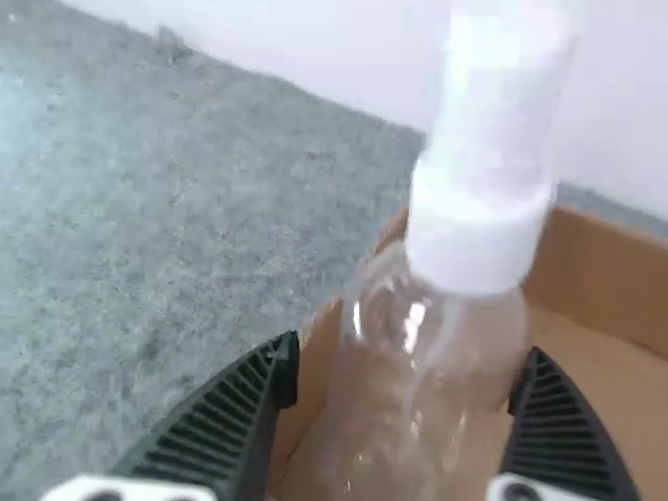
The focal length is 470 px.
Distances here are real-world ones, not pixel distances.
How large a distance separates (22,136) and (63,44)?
0.139 meters

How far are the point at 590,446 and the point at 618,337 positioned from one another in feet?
0.510

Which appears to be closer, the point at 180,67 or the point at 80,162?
the point at 80,162

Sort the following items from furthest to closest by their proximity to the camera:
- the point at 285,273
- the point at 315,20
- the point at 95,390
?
the point at 315,20 > the point at 285,273 > the point at 95,390

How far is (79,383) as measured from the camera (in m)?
0.186

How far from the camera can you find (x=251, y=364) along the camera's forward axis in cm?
11.2

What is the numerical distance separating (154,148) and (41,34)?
0.687ft

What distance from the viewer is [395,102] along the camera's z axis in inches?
13.09

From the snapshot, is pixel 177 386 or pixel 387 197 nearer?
pixel 177 386

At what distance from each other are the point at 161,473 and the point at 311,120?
287 millimetres

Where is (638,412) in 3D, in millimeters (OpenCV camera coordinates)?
(121, 67, 195)

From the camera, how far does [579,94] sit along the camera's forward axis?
0.270 meters

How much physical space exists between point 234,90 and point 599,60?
241 millimetres

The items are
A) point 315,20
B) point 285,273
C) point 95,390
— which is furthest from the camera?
point 315,20

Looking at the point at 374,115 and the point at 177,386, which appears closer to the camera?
the point at 177,386

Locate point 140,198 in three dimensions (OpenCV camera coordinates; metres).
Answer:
(-0.114, -0.029, 0.263)

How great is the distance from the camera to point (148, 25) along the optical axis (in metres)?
0.407

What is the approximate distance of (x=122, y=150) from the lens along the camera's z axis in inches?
11.53

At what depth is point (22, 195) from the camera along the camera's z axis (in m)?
0.258

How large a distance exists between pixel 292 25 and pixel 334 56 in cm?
3.8

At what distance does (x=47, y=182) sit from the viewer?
267 millimetres

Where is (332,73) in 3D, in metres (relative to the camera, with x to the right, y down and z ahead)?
(-0.009, -0.130, 0.344)

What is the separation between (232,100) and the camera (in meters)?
0.343
